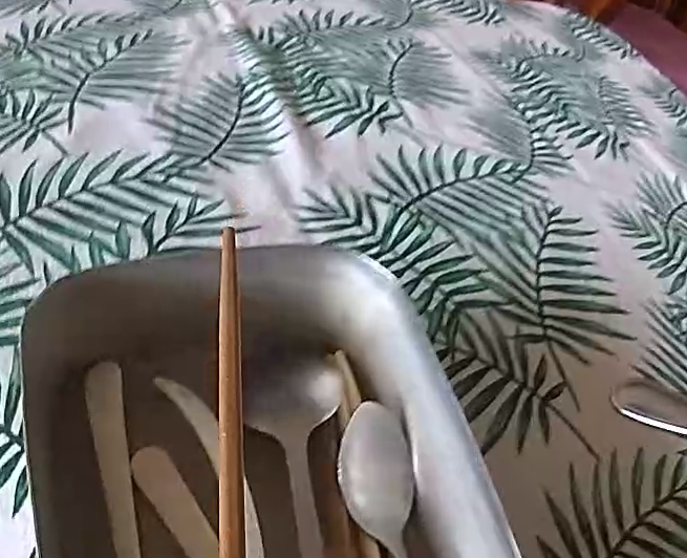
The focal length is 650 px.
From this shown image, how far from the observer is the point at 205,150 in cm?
34.1

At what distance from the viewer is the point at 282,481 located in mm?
200

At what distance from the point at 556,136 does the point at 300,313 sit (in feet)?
0.991

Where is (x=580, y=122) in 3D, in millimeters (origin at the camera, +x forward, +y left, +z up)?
(484, -190, 131)

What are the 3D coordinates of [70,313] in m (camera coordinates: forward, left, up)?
(0.191, 0.085, -0.009)

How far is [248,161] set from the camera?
1.117ft

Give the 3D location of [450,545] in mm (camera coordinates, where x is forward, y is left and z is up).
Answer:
(186, -35, -80)

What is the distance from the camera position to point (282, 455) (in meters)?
0.206

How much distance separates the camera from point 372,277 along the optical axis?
219mm

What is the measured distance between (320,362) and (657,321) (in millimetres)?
206

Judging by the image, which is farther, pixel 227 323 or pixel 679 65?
pixel 679 65

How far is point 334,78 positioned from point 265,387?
0.887 feet

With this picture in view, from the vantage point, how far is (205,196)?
312mm

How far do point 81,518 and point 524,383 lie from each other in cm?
19.0

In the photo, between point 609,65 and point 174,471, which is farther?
point 609,65

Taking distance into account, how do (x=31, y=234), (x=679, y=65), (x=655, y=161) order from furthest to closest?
(x=679, y=65)
(x=655, y=161)
(x=31, y=234)

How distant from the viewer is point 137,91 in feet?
1.226

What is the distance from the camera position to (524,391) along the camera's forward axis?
271mm

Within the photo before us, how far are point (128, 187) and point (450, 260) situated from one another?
162 mm

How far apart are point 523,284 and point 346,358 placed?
123 mm

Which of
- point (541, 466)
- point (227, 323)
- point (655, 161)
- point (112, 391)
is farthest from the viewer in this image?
point (655, 161)

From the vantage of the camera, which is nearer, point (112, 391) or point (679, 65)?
point (112, 391)

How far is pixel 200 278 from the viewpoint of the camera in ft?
0.695
